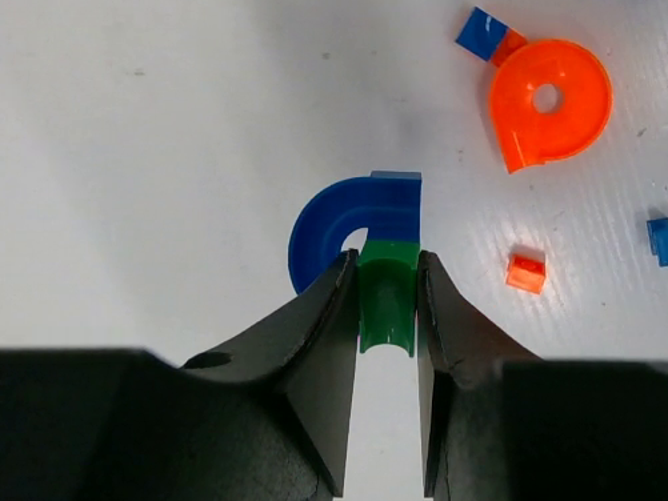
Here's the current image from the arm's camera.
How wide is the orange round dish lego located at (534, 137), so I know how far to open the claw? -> Approx. 1.8 inches
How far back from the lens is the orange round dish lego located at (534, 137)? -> Approx. 8.4 inches
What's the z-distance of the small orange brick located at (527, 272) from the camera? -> Approx. 9.2 inches
